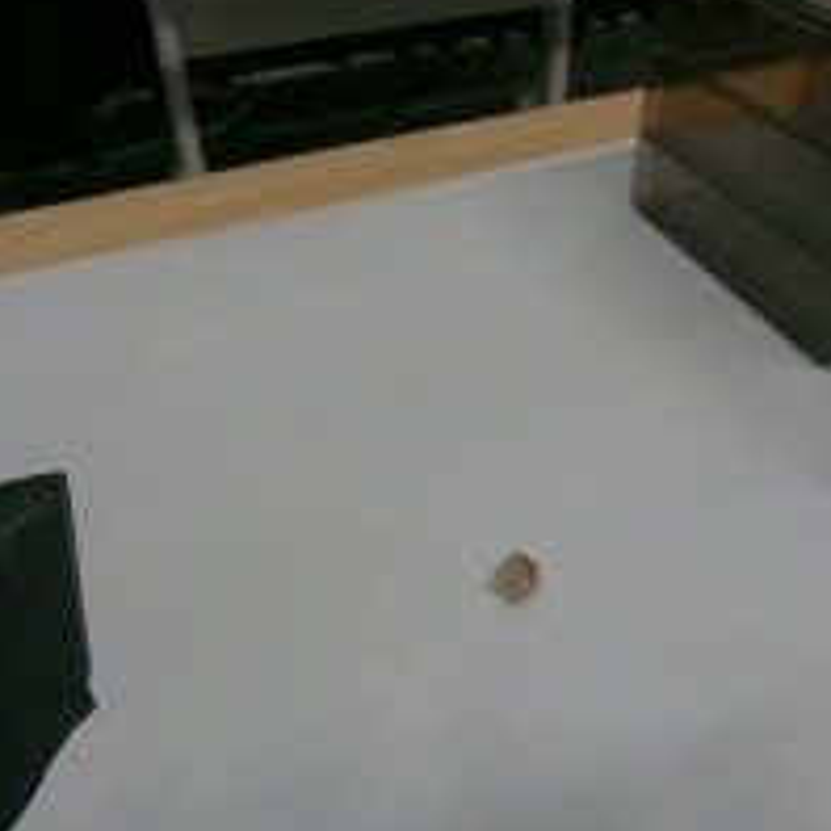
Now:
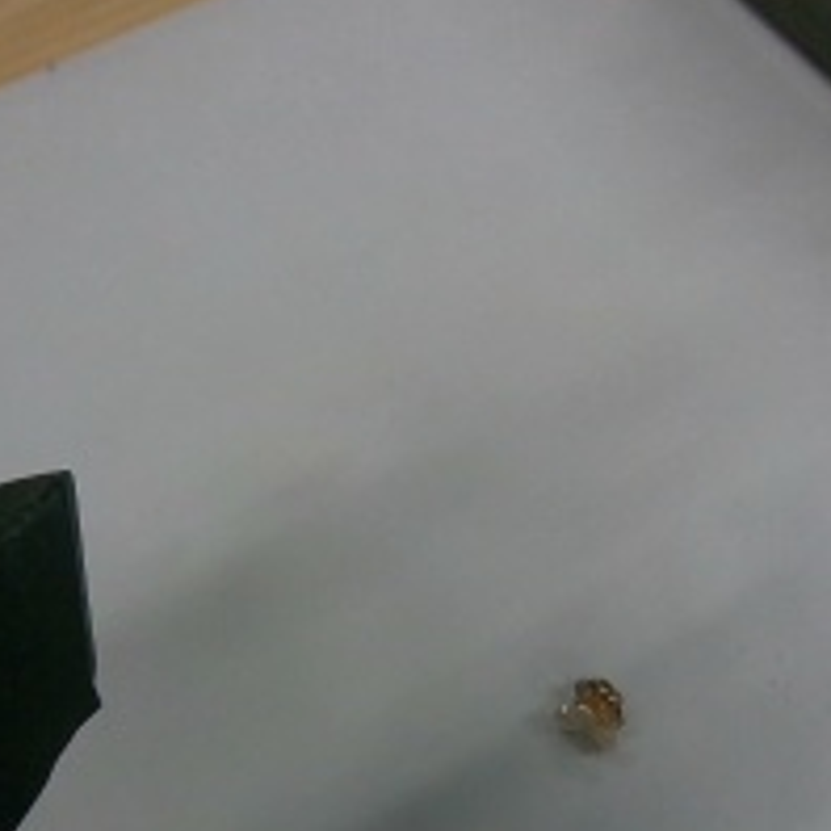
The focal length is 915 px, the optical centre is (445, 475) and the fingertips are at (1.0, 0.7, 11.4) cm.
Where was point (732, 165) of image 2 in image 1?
[651, 321]
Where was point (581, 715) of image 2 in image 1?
[508, 575]
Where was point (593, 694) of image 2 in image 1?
[518, 564]
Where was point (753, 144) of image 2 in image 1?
[667, 312]
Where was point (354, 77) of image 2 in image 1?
[407, 257]
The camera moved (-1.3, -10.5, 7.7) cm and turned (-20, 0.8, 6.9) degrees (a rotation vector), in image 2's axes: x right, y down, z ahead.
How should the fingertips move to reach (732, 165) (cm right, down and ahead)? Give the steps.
Match in image 1: (651, 321)
Lens distortion: small
With the camera's turn undone = (651, 321) rotated by (20, -0.8, -6.9) degrees = (621, -70)
Shift in y = -70 - 165 = -235 px
Pixels from centre = -70 - 475 = -545 px
Depth = (focal length * move down - pixels from centre * move ahead) / shift = (915 * (-10.5) - (-545) * 7.7) / (-235) = (-9607.5 - (-4196.5)) / (-235) = -5411 / (-235) = 23.0 cm
Right of the camera = (x - centre x) * depth / focal length = (732 - 445) * 23.0 / 915 = 7.2 cm
Down from the camera = (y - centre y) * depth / focal length = (165 - 475) * 23.0 / 915 = -7.8 cm
From the fingertips = (right, down, depth) - fingertips = (7.2, -7.8, 23.0) - (1.0, 0.7, 11.4) = (6.2, -8.5, 11.6) cm
Between the fingers? no
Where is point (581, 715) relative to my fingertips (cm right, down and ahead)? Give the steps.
Match in image 1: (508, 575)
Lens distortion: small
With the camera's turn undone = (508, 575) rotated by (20, -0.8, -6.9) degrees = (489, 244)
Shift in y = 244 - 715 = -471 px
Pixels from centre = 244 - 475 = -231 px
Depth = (focal length * move down - pixels from centre * move ahead) / shift = (915 * (-10.5) - (-231) * 7.7) / (-471) = (-9607.5 - (-1778.7)) / (-471) = -7828.8 / (-471) = 16.6 cm
Right of the camera = (x - centre x) * depth / focal length = (581 - 445) * 16.6 / 915 = 2.5 cm
Down from the camera = (y - centre y) * depth / focal length = (715 - 475) * 16.6 / 915 = 4.4 cm
From the fingertips = (right, down, depth) - fingertips = (2.5, 4.4, 16.6) - (1.0, 0.7, 11.4) = (1.5, 3.7, 5.2) cm
Between the fingers? no
